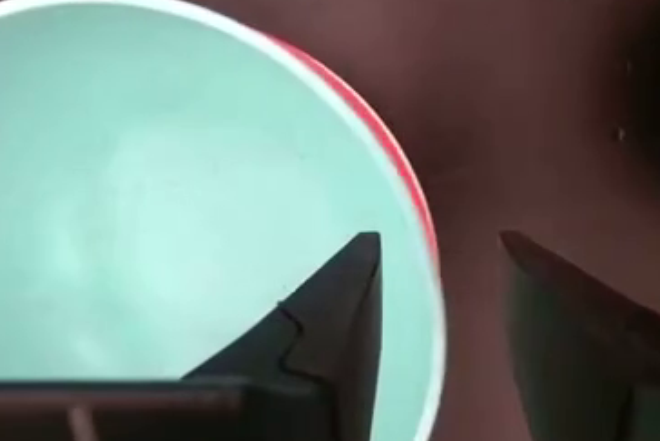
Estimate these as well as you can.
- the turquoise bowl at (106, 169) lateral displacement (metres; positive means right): -0.107
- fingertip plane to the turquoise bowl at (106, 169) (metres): 0.091
